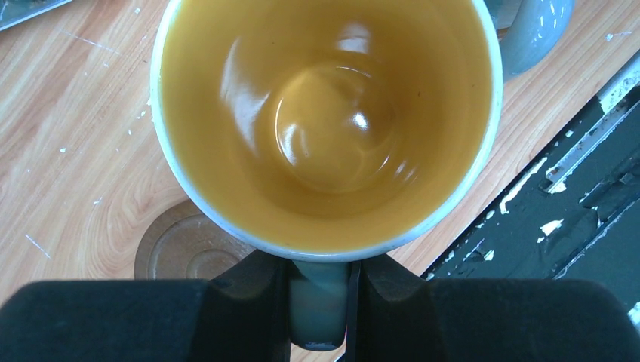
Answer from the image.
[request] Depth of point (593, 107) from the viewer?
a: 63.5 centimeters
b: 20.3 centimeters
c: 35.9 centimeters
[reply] b
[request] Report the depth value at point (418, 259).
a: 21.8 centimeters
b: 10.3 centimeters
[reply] a
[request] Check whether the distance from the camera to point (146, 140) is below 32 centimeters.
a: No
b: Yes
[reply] b
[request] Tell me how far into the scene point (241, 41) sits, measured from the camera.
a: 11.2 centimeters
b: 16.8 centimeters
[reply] a
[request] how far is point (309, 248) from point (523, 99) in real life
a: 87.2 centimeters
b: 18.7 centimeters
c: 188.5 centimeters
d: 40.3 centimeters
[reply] b
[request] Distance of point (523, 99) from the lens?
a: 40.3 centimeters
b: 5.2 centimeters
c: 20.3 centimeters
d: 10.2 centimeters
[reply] c
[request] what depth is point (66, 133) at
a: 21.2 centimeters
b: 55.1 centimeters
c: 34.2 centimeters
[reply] a
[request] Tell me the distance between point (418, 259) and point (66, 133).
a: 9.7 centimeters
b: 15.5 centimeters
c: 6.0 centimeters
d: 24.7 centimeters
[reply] d
